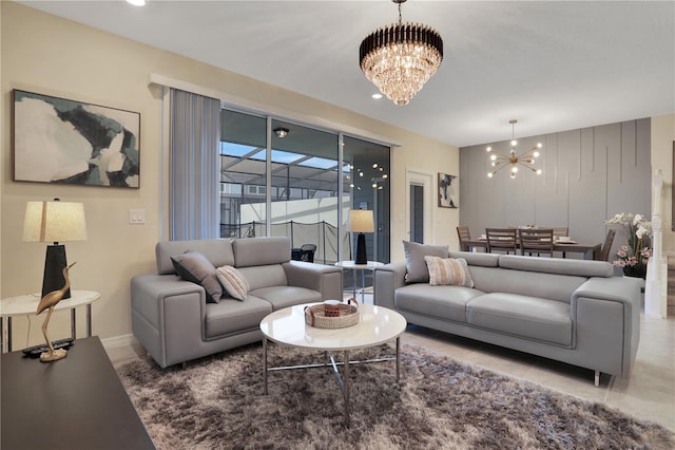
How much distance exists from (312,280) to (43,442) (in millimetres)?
2412

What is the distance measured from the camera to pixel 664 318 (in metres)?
3.68

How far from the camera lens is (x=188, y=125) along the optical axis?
324 centimetres

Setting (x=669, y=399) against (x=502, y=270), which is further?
(x=502, y=270)

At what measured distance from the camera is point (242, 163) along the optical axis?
3.88m

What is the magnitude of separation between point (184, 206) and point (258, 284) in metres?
1.07

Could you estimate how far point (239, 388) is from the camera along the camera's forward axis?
2.09 m

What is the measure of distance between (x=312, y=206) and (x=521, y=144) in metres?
4.53

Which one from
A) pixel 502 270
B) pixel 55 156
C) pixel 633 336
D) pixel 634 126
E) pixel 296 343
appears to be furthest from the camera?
pixel 634 126

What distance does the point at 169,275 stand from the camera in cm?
281

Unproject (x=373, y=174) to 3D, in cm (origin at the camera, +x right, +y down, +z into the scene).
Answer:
(63, -86, 560)

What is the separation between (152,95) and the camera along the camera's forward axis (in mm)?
3059

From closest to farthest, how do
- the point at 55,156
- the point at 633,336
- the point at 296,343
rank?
the point at 296,343, the point at 633,336, the point at 55,156

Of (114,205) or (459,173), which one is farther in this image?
(459,173)

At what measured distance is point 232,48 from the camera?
3.12 m

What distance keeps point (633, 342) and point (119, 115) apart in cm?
432

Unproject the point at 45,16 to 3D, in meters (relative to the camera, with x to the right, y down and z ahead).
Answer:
(-2.30, -1.64, 2.56)

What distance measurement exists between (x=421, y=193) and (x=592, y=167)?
9.49ft

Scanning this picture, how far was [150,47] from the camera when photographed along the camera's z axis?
3.06 m

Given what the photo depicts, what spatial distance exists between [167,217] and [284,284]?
1330 millimetres

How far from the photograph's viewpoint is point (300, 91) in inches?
165

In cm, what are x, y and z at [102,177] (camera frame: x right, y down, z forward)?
(-201, -40, 279)

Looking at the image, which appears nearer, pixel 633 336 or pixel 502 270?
pixel 633 336
